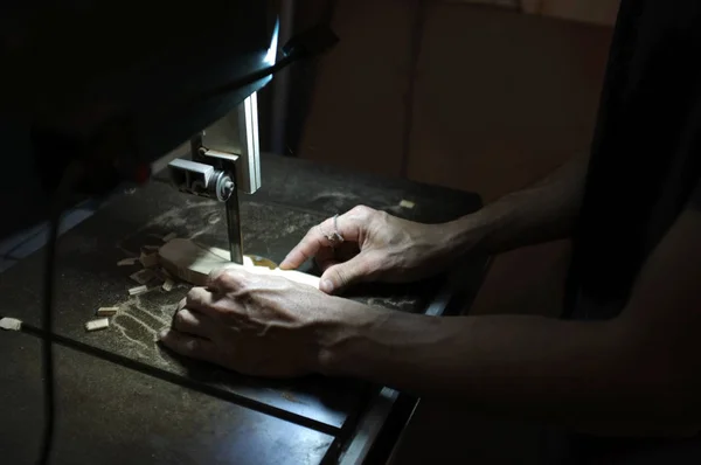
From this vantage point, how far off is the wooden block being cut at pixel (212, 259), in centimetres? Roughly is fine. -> Approximately 96 centimetres
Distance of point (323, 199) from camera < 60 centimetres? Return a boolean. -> False
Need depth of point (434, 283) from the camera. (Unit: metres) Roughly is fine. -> Approximately 1.00 metres
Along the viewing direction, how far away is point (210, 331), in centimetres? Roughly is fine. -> Approximately 86 centimetres
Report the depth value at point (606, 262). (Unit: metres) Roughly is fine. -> Approximately 0.94 metres
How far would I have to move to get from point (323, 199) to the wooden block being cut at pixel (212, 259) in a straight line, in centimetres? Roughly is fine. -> Approximately 21 centimetres
